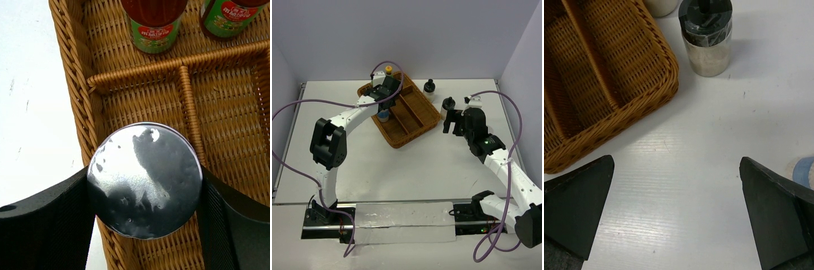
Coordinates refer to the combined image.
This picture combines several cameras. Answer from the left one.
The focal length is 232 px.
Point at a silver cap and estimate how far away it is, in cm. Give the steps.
Location: (143, 180)
Edge pixels: (127, 125), (162, 236)
Size in the image = sqrt((162 - 127)^2 + (236 - 125)^2) = 116 px
Physical size: about 5.6 cm
Depth = focal length * physical size / size in the image = 232 * 5.6 / 116 = 11.2 cm
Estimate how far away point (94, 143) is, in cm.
21.0
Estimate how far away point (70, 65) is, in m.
0.208
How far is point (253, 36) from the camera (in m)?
0.258
